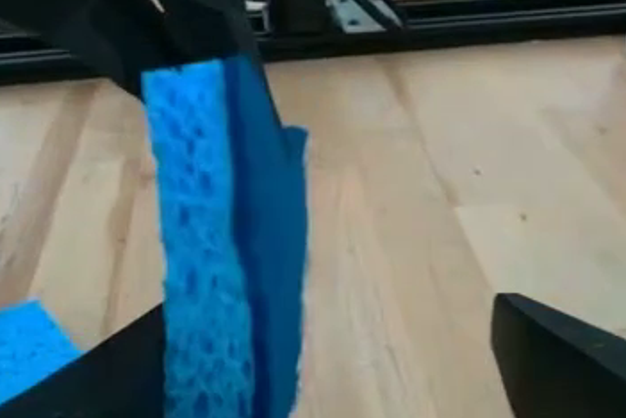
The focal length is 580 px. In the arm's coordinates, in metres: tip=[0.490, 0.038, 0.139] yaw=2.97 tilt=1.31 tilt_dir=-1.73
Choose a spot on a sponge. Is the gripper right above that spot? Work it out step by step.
Sponge: pixel (229, 275)
Going straight down, the gripper lands: below the picture
Offset right in the picture ≈ -0.019 m
Offset up in the picture ≈ -0.018 m (measured parallel to the ground, though from here the point appears above the landing spot)
Picture right, in the arm's axes = (cos(yaw), sin(yaw)) = (cos(2.97), sin(2.97)) = (-0.985, 0.171)
Picture up, in the arm's axes = (-sin(yaw), cos(yaw)) = (-0.171, -0.985)
Move = offset right · picture right + offset up · picture up = -0.019 · (-0.985, 0.171) + (-0.018) · (-0.171, -0.985) = (0.022, 0.014) m
Target = tip + move = (0.490, 0.038) + (0.022, 0.014) = (0.512, 0.052) m
Distance to move = √(0.022² + 0.014²) = 0.026 m
Lined up (within 0.02 m)? 0.026 ≥ 0.02, so no
